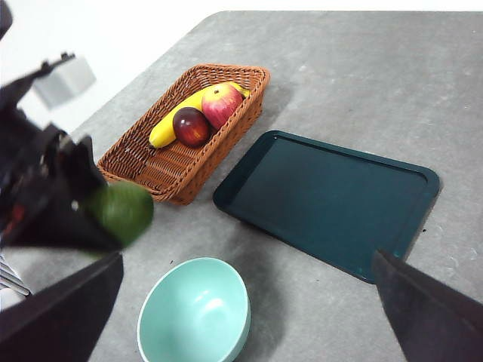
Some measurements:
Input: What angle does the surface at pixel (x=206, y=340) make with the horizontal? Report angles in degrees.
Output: around 10°
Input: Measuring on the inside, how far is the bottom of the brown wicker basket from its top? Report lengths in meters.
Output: around 0.053m
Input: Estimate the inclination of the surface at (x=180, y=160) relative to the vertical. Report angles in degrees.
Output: around 85°
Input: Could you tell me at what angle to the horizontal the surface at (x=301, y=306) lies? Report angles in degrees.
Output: around 0°
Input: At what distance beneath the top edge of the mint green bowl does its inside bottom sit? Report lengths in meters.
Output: around 0.054m
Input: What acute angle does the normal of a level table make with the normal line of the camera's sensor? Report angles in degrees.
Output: around 45°
